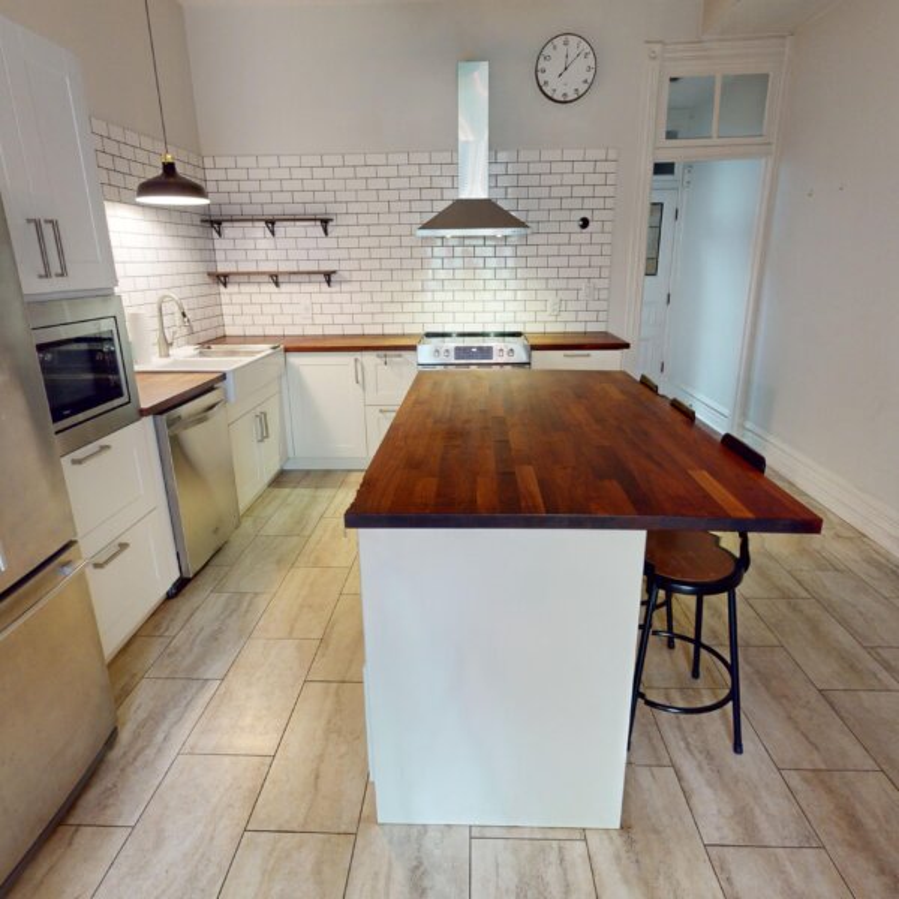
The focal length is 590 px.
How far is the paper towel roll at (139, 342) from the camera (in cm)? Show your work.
Endpoints: (134, 311), (145, 365)
True span: about 29.8 cm
Apparent span = sqrt((145 - 134)^2 + (365 - 311)^2) = 55 px
Depth = focal length * true span / apparent span = 590 * 29.8 / 55 = 319.7 cm
